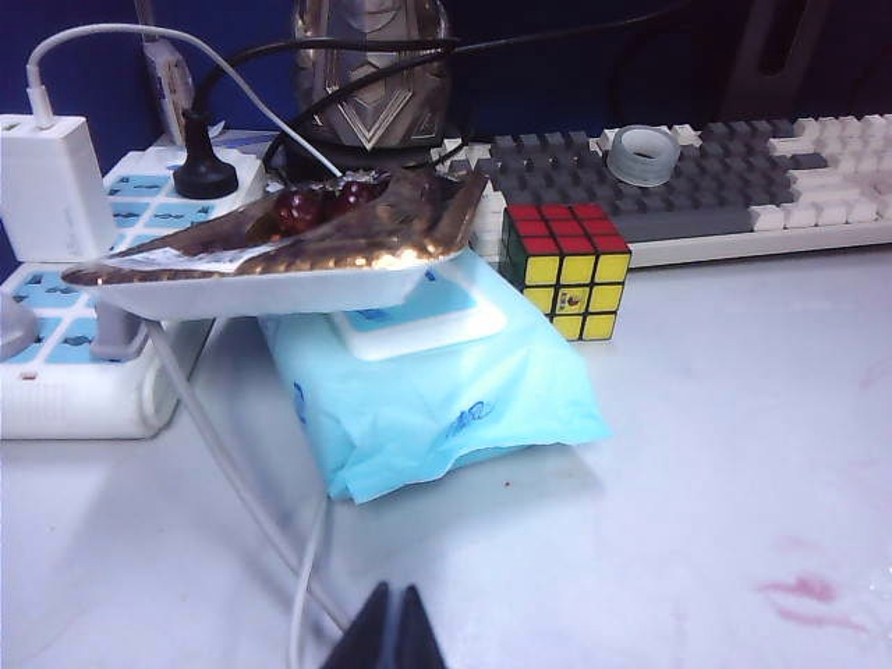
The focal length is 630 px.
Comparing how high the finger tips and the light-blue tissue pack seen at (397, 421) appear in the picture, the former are lower.
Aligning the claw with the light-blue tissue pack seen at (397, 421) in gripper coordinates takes 0.01 m left and 0.07 m down.
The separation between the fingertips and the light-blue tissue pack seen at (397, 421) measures 0.15 m.
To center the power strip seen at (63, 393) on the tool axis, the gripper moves 0.16 m left and 0.07 m down.
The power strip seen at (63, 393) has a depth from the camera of 0.27 m.
